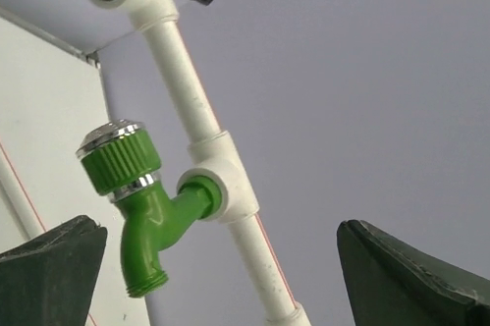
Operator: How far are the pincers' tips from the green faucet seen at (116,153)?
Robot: 8.0cm
